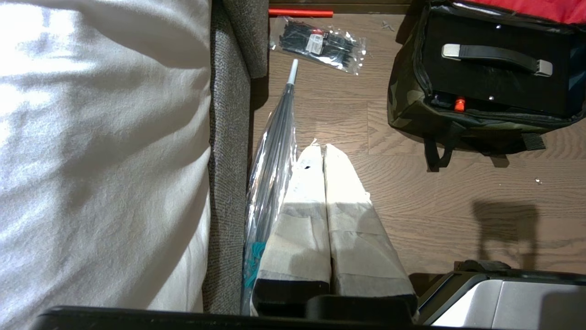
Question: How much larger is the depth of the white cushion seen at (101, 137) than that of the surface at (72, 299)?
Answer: 22 mm

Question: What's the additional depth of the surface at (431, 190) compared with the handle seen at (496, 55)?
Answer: 127 mm

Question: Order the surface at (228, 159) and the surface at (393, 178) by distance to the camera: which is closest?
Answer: the surface at (228, 159)

